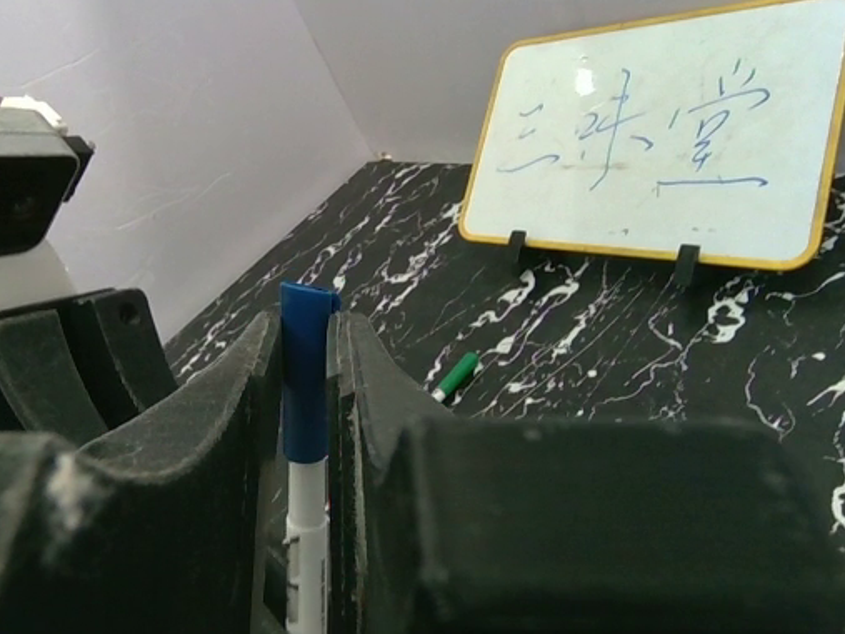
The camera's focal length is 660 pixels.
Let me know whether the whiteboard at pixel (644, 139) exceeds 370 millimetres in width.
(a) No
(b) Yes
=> (a)
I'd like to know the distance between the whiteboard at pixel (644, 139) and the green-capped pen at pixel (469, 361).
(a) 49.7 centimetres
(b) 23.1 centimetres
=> (b)
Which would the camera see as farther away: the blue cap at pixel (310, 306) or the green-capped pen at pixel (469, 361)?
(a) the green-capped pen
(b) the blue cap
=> (a)
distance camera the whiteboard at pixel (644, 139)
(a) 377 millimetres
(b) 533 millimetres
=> (b)
